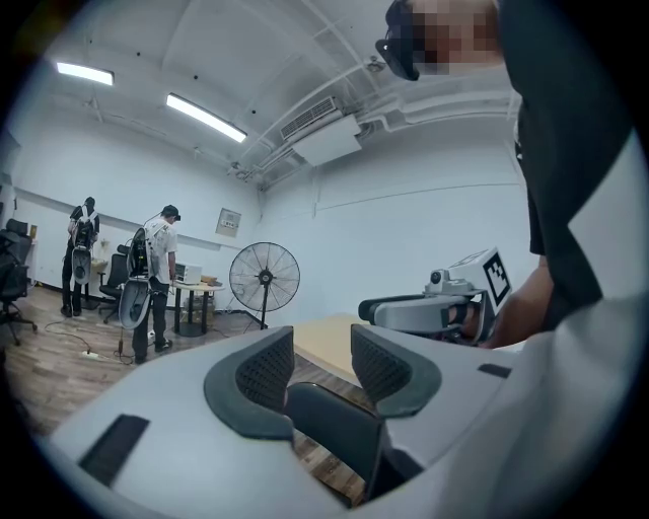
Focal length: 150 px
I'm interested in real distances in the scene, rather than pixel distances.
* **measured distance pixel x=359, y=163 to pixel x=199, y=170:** 319.8 centimeters.
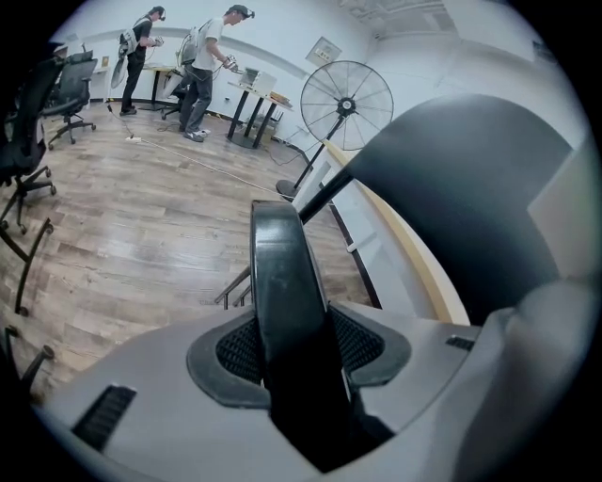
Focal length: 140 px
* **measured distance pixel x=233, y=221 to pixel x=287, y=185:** 89.6 centimeters.
